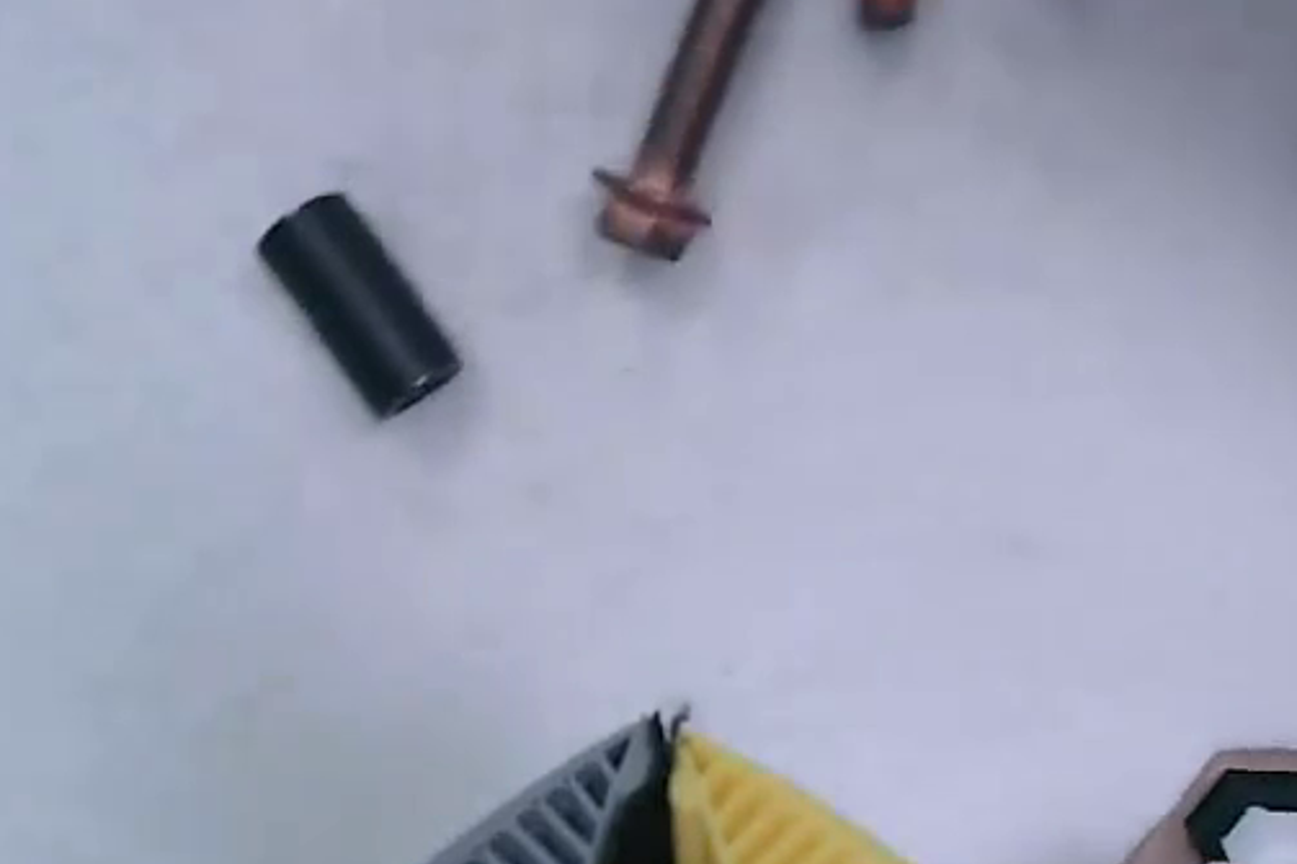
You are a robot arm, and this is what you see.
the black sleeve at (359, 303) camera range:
19 cm
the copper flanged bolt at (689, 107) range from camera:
18 cm
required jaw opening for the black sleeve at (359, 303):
2 cm
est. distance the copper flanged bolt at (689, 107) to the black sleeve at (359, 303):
6 cm
